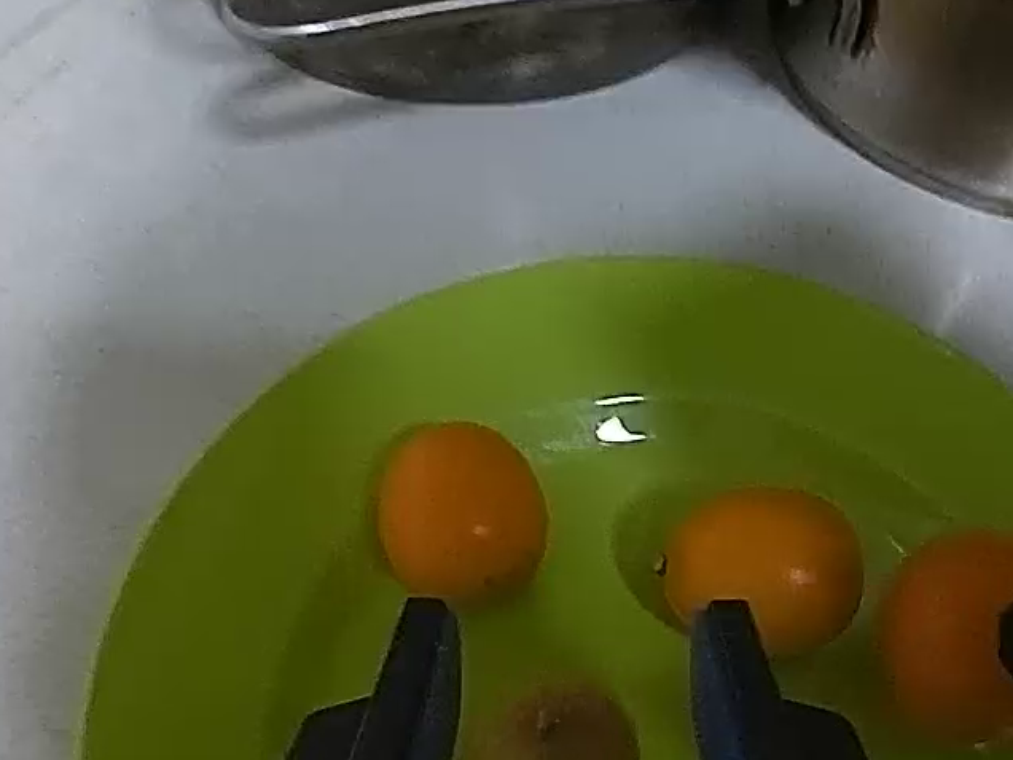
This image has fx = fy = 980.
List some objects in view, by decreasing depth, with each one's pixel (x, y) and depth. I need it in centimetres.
orange fruit: [462, 517]; 17.6 cm
orange fruit: [792, 556]; 17.2 cm

